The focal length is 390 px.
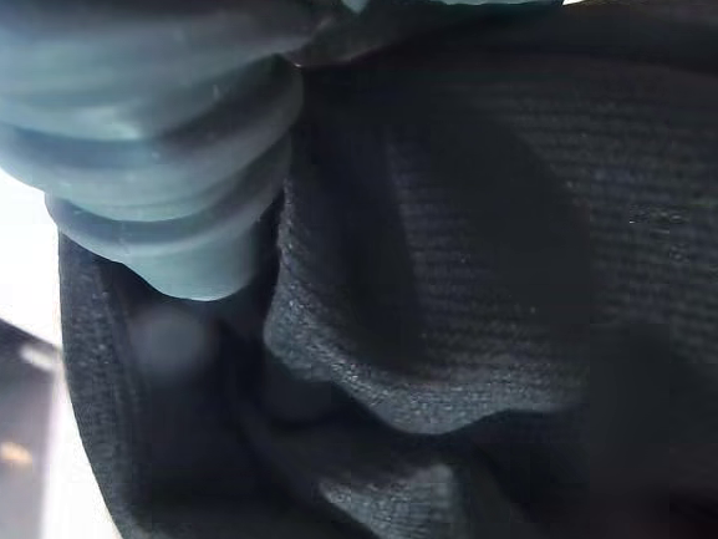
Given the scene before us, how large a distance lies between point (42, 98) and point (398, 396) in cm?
5.5

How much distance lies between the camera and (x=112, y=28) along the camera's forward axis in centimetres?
3.1

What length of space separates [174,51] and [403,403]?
0.172 ft

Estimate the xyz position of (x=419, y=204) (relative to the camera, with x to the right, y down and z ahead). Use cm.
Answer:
(1.0, -1.0, 6.3)

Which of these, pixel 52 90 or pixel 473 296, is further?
pixel 473 296

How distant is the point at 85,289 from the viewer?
0.061 meters

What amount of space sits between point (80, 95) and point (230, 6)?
1.6cm

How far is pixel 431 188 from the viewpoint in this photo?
0.063 m

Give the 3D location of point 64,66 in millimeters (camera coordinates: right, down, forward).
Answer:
(-25, -17, 32)

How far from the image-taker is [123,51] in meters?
0.032

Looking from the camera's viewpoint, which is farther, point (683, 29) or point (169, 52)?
point (683, 29)

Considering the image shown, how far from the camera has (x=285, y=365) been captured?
65mm

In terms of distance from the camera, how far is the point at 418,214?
6.2cm

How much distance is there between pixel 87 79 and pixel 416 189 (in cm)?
4.5

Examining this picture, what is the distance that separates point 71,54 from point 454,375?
5.7 centimetres

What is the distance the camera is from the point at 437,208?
0.062 m

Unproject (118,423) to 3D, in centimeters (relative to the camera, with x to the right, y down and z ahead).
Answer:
(-3.9, 2.5, 6.0)

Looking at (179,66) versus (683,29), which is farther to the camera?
(683,29)

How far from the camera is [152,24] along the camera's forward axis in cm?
3.1

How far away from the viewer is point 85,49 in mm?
31
